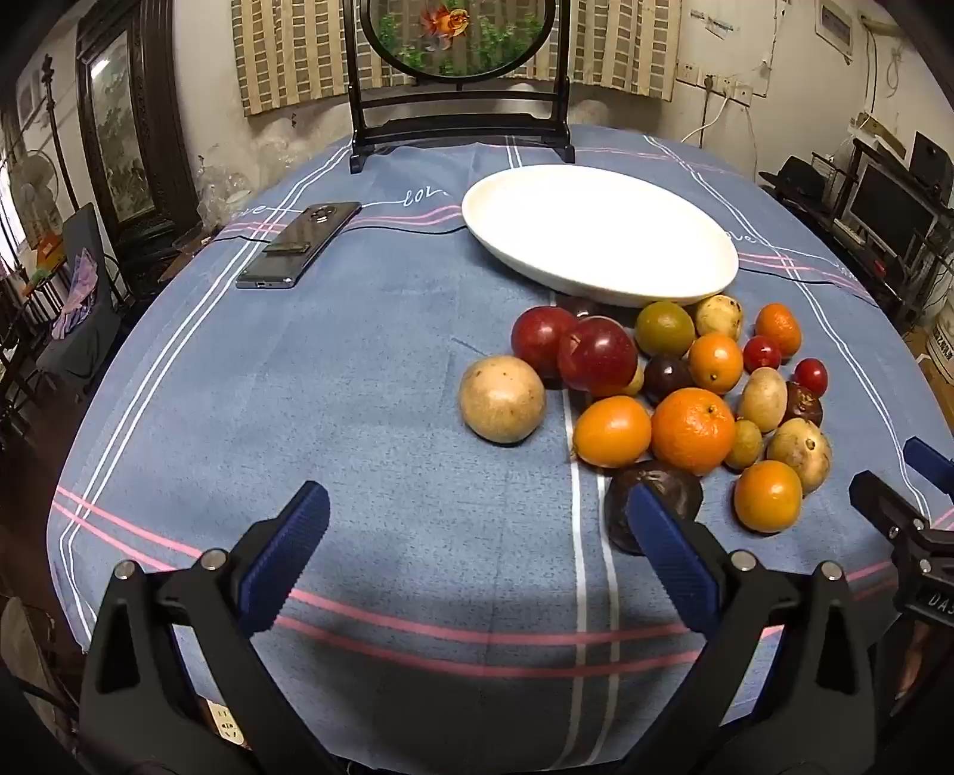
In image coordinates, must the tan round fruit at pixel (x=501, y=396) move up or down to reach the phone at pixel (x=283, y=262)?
up
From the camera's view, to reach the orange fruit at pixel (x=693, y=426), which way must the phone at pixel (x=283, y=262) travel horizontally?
right
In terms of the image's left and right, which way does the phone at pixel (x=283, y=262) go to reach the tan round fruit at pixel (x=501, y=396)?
right
